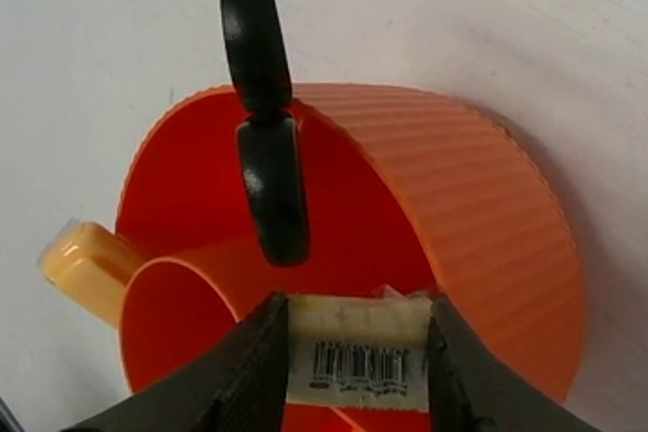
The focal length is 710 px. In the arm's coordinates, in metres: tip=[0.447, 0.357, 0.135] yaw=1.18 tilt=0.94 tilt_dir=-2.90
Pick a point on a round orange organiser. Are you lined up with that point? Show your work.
Round orange organiser: at (429, 202)
Spot straight below the gripper: (361, 308)
Gap right in the picture: about -0.004 m
Gap up in the picture: about 0.019 m
Picture right, in the arm's axes = (cos(yaw), sin(yaw)) = (cos(1.18), sin(1.18)) = (0.381, 0.925)
Picture up, in the arm's axes = (-sin(yaw), cos(yaw)) = (-0.925, 0.381)
Move = gap right * picture right + gap up * picture up = -0.004 * (0.381, 0.925) + 0.019 * (-0.925, 0.381) = (-0.019, 0.004) m
New position = tip + move = (0.447, 0.357) + (-0.019, 0.004) = (0.428, 0.361) m
Length of the move = sqrt((-0.019)^2 + 0.004^2) = 0.019 m
Lined up (within 0.02 m)? 0.019 < 0.02, so yes
